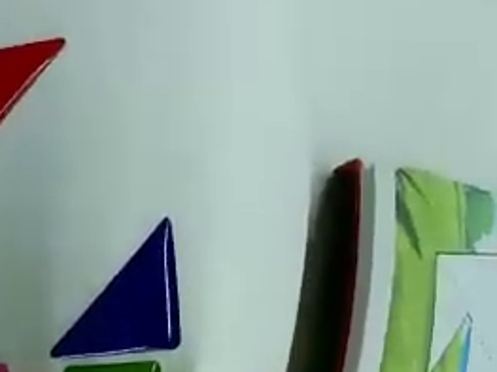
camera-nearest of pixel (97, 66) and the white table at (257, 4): pixel (97, 66)
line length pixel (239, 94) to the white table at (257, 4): 0.045 meters
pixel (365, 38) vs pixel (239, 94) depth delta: 0.028 meters
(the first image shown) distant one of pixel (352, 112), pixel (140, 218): pixel (352, 112)
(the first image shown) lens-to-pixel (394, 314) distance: 0.125 meters
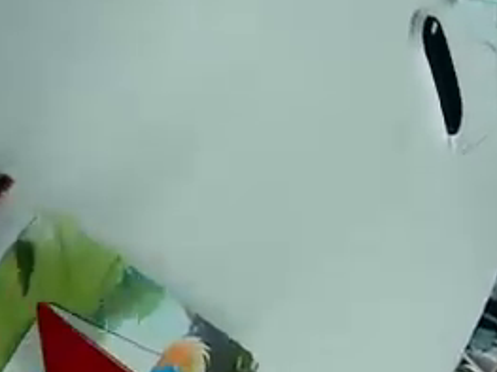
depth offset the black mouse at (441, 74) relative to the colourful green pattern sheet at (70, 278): 0.193 meters
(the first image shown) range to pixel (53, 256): 0.113 meters
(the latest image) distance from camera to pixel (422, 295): 0.428 meters
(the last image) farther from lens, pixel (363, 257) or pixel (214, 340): pixel (363, 257)
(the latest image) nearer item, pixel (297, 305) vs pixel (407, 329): pixel (297, 305)
